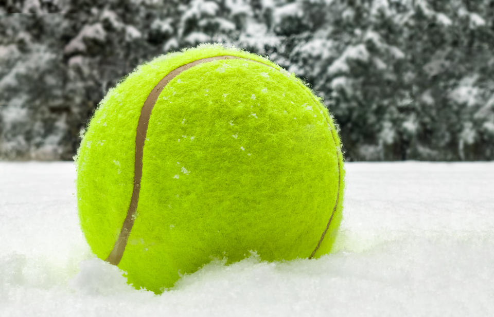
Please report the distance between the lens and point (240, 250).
Roughly 16.2 cm.
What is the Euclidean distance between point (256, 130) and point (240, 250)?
Best guess: 3.0 cm.
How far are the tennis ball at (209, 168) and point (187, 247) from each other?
2.0 cm
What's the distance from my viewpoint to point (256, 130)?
Maybe 16.4 cm.
